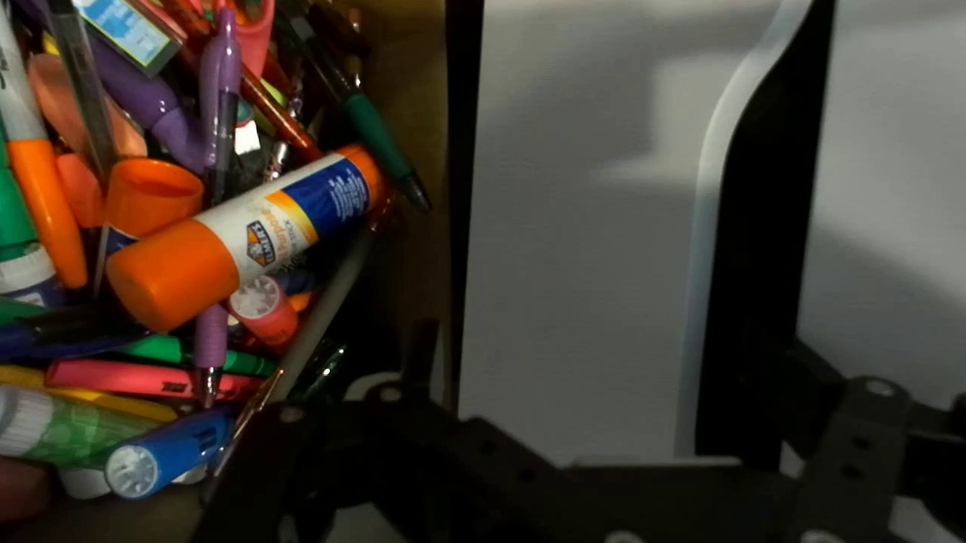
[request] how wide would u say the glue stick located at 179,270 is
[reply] 26 mm wide.
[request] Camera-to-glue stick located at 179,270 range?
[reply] Its depth is about 164 mm.
